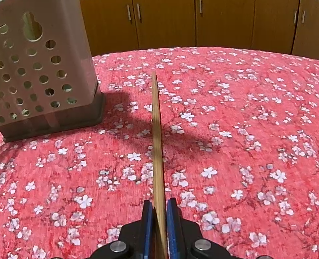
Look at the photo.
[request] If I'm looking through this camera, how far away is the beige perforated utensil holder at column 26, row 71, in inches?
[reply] About 5.8in
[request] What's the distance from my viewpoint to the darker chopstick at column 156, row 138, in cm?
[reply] About 16.8cm
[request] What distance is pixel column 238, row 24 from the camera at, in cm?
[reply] About 120.2cm
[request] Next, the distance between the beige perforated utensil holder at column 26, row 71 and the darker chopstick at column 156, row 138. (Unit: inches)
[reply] About 5.1in
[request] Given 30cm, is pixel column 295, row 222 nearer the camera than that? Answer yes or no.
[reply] Yes
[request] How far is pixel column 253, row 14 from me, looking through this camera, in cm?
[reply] About 114.1cm
